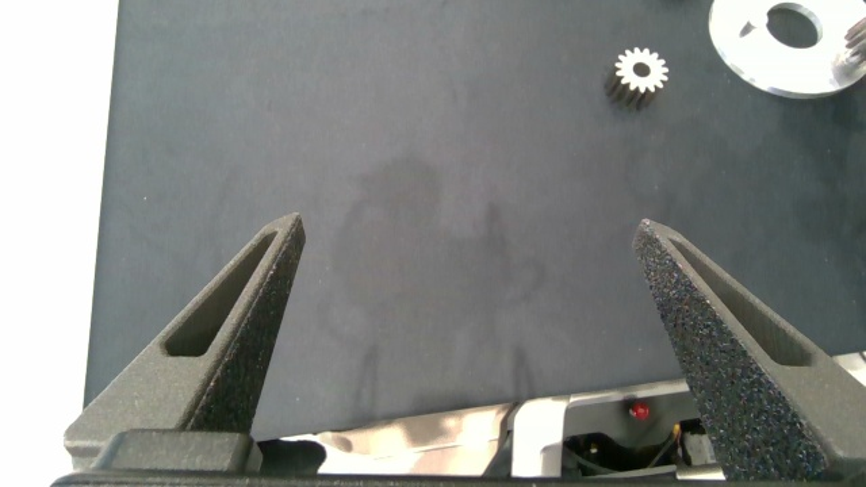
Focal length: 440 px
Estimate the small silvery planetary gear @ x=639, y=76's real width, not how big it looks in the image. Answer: Close to 3.9 cm.
